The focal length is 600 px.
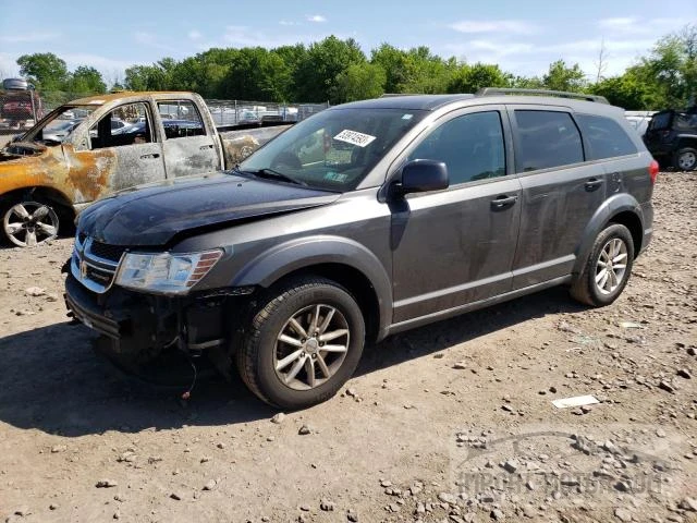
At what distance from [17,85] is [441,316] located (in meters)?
21.7

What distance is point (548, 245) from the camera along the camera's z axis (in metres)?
4.60

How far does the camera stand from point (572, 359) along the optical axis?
4340 mm

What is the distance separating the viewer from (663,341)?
4.63 metres

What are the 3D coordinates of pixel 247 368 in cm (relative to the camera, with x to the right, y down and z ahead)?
(-55, 59, 326)

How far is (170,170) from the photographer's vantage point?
7938 mm

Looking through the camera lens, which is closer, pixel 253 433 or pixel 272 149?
pixel 253 433

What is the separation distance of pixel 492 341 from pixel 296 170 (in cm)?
202

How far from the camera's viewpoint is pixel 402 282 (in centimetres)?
378

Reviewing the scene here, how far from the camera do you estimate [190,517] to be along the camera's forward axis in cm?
264

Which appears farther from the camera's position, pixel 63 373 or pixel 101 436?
pixel 63 373

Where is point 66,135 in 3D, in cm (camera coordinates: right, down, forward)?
(-357, -160, 755)

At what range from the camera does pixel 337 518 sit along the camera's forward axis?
2.65m

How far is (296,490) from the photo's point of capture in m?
2.83

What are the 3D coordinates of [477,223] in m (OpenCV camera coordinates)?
(0.88, -0.26, 4.07)

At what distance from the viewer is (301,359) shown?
345 centimetres

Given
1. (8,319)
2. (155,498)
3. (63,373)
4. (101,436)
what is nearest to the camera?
(155,498)

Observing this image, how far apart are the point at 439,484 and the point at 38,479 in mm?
1942

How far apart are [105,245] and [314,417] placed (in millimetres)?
1562

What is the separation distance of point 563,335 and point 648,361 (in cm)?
67

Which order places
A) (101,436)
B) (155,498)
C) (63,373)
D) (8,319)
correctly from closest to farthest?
(155,498)
(101,436)
(63,373)
(8,319)

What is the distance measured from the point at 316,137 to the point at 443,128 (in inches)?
36.3

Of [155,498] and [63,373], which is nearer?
[155,498]
